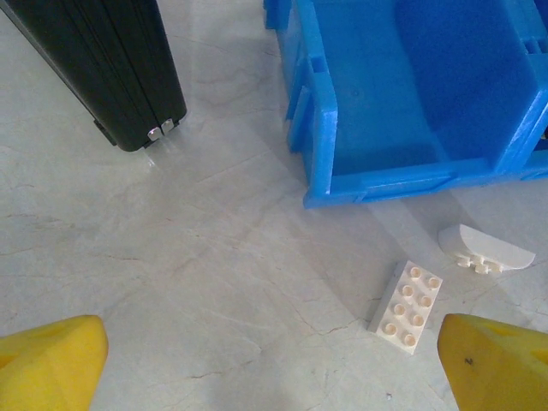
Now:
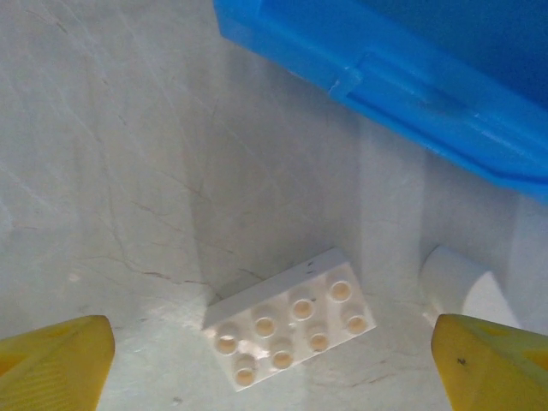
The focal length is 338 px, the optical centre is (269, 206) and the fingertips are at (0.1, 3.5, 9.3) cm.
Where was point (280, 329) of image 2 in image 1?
[406, 307]
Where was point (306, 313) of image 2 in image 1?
[411, 291]
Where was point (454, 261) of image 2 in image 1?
[448, 231]
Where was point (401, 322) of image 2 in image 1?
[454, 276]
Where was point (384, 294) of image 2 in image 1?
[435, 268]
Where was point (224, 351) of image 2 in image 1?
[392, 333]
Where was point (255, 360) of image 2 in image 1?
[408, 330]
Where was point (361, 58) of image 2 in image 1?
[364, 186]
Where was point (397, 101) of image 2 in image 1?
[380, 190]
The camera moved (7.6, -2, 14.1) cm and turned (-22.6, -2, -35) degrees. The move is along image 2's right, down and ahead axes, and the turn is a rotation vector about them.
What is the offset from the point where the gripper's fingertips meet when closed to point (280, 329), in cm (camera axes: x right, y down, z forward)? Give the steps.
Match in image 1: (406, 307)
Lens distortion: small
Corrected for the turn = (406, 307) rotated by (22.6, 2, 35) degrees = (369, 238)
Disparity in y = 238 − 329 = -91 px
Pixels from centre = 238 − 206 = 32 px
Depth = (focal length × move down − pixels from centre × move ahead) / disparity = (338 × (-2) − 32 × 14.1) / (-91) = (-676 − 451.2) / (-91) = -1127.2 / (-91) = 12.4 cm
Right of the camera = (x − centre x) × depth / focal length = (280 − 269) × 12.4 / 338 = 0.4 cm
Down from the camera = (y − centre y) × depth / focal length = (329 − 206) × 12.4 / 338 = 4.5 cm
Offset = (right, down, depth) − fingertips = (0.4, 4.5, 12.4) − (0.1, 3.5, 9.3) = (0.3, 1.0, 3.1) cm
Would the fingertips close on that exact spot? no
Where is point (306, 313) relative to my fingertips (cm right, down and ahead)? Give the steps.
Match in image 1: (411, 291)
Lens distortion: small
Corrected for the turn = (411, 291) rotated by (22.6, 2, 35) degrees = (382, 230)
Disparity in y = 230 − 313 = -83 px
Pixels from centre = 230 − 206 = 24 px
Depth = (focal length × move down − pixels from centre × move ahead) / disparity = (338 × (-2) − 24 × 14.1) / (-83) = (-676 − 338.4) / (-83) = -1014.4 / (-83) = 12.2 cm
Right of the camera = (x − centre x) × depth / focal length = (306 − 269) × 12.2 / 338 = 1.3 cm
Down from the camera = (y − centre y) × depth / focal length = (313 − 206) × 12.2 / 338 = 3.9 cm
Offset = (right, down, depth) − fingertips = (1.3, 3.9, 12.2) − (0.1, 3.5, 9.3) = (1.2, 0.4, 2.9) cm
Would the fingertips close on that exact spot? no
